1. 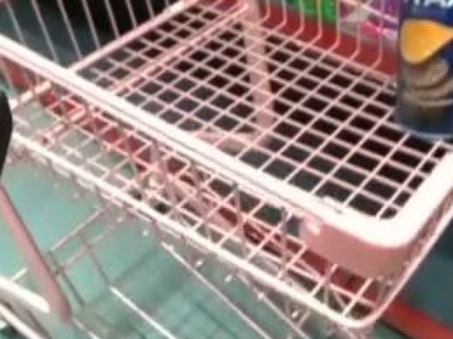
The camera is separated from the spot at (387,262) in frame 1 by 25.7 centimeters.
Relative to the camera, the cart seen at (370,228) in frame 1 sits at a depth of 25.1 centimeters.
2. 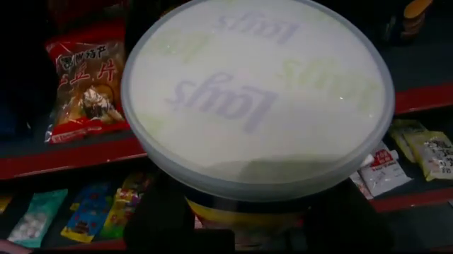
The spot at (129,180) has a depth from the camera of 86.3 centimeters.
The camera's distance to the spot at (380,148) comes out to 74.9 centimeters.
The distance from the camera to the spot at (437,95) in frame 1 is 44.5 centimeters.
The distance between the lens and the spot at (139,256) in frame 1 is 103.8 centimeters.
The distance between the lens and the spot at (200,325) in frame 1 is 96.5 centimeters.
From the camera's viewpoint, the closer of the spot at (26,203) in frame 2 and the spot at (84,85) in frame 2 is the spot at (84,85) in frame 2.
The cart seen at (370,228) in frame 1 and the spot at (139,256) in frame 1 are 82.8 centimeters apart.
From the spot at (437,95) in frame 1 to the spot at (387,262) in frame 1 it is 23.1 centimeters.
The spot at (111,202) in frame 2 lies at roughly 80.2 centimeters from the camera.
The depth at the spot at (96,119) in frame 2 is 44.1 centimeters.
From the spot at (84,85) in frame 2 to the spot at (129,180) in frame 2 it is 50.1 centimeters.
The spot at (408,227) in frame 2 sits 95.2 centimeters from the camera.
